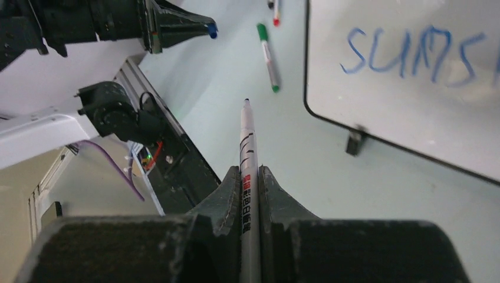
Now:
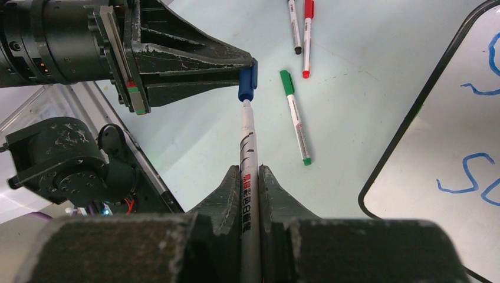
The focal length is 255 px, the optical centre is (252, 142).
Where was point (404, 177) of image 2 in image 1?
[322, 71]
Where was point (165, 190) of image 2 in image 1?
[183, 133]
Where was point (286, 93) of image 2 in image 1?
[261, 41]
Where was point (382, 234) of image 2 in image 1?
on the gripper
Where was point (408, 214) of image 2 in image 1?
[335, 104]
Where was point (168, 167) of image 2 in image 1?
[184, 115]
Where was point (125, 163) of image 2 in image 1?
[155, 116]
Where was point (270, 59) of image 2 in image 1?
[251, 17]
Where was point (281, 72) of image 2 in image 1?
[258, 25]
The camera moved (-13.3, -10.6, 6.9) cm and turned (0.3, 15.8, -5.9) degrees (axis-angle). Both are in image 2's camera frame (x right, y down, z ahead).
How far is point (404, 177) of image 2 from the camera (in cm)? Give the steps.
Match in image 1: (322, 71)
Lens distortion: small
Corrected for the turn = (322, 71) rotated by (-0.3, -15.8, 5.9) degrees = (257, 79)
Disparity in x = 257 - 404 = -147 px
Pixels from centre = 257 - 252 = 5 px
Depth = (focal length · move right - pixels from centre · move ahead) / disparity = (255 · (-13.3) - 5 · 6.9) / (-147) = (-3391.5 - 34.5) / (-147) = -3426 / (-147) = 23.3 cm
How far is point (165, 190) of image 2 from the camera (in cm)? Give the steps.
Match in image 1: (183, 133)
Lens distortion: small
Corrected for the turn = (183, 133) rotated by (-0.3, -15.8, 5.9) degrees = (101, 121)
Disparity in y = 121 - 190 = -69 px
Pixels from centre = 121 - 142 = -21 px
Depth = (focal length · move down - pixels from centre · move ahead) / disparity = (255 · (-10.6) - (-21) · 6.9) / (-69) = (-2703 - (-144.9)) / (-69) = -2558.1 / (-69) = 37.1 cm
